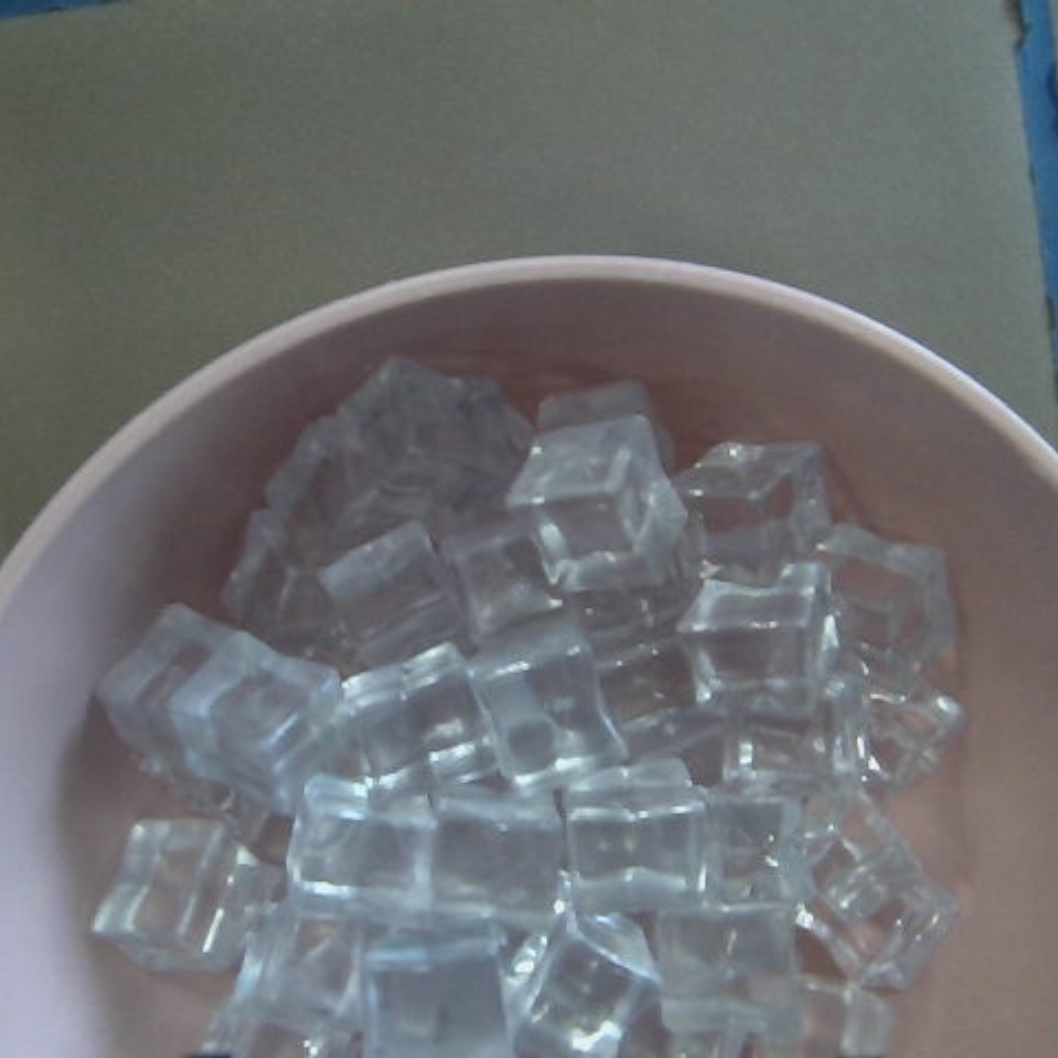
Operator: Scanning this image right to left, as in Arabic, would you reach the ice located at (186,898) after or before the centre?
[A] before
[B] after
Robot: B
Operator: If you push the ice toward the centre of the photo, on which side of it are you, left or right?
[A] left
[B] right
Robot: A
